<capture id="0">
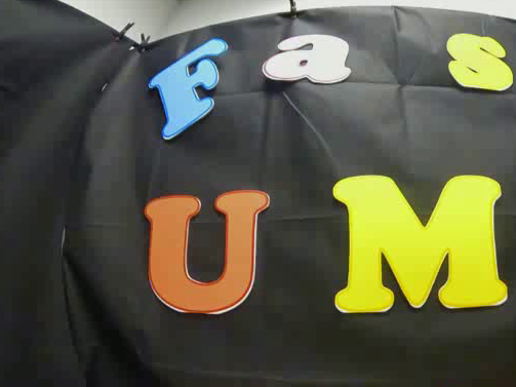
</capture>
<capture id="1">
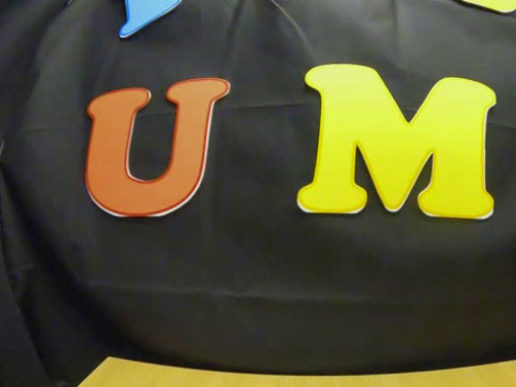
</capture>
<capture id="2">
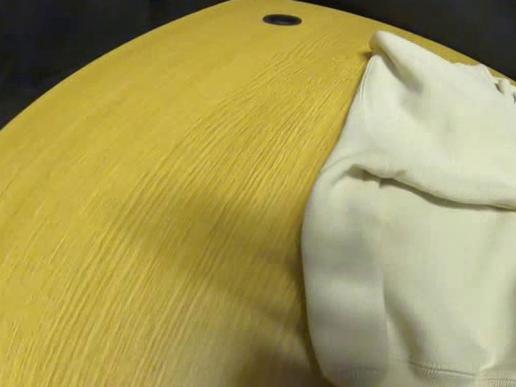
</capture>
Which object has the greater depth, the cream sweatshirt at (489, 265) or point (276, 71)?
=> point (276, 71)
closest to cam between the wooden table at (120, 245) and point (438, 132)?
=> the wooden table at (120, 245)
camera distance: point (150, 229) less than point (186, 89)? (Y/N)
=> Y
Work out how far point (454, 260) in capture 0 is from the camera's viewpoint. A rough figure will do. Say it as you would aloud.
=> twenty inches
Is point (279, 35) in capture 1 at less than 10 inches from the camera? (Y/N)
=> N
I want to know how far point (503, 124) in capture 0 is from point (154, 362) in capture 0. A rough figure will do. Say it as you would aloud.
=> forty inches
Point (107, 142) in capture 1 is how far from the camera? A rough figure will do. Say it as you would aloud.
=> twenty-four inches
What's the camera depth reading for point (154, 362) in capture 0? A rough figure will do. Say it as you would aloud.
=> twenty-six inches
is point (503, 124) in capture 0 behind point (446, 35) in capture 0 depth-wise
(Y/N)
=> N
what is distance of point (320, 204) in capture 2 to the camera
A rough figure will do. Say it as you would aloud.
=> seven inches
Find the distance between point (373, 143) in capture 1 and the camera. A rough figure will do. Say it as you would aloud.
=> twenty inches
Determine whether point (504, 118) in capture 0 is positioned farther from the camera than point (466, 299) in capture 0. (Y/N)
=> Y
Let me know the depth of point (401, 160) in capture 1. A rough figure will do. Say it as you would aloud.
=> nineteen inches
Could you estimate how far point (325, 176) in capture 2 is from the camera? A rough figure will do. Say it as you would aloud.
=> eight inches
